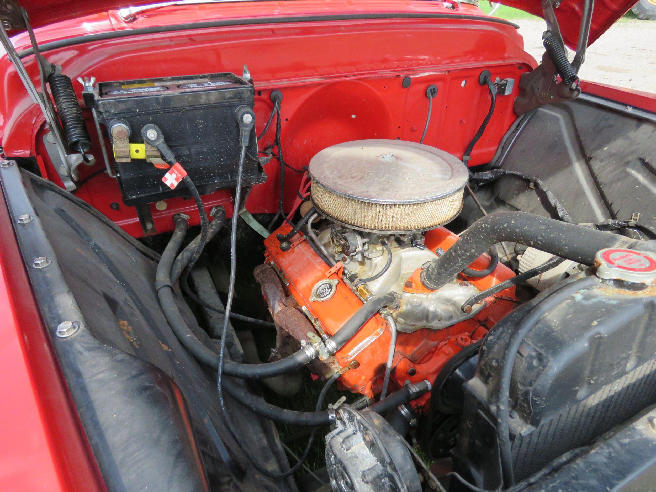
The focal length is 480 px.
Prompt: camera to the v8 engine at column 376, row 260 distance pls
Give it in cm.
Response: ~108.5 cm.

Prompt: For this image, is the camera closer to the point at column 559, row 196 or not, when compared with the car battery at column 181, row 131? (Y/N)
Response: N.

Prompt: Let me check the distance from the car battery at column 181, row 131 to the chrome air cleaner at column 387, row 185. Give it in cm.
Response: ~41.8 cm.

